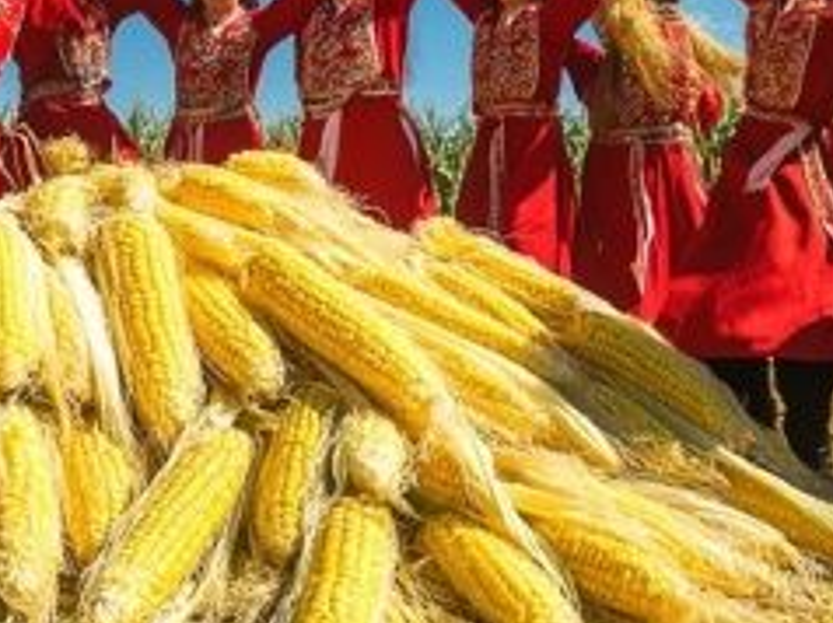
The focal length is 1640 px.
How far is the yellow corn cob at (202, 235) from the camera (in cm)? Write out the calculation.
Opposite edges: (155, 213), (249, 257)
Real size ≈ 25.2 cm
Size in pixels = √((249 − 155)² + (257 − 213)²) = 104 px
Distance from the camera = focal length × real size ÷ size in pixels = 1640 × 25.2 ÷ 104 = 397.4 cm
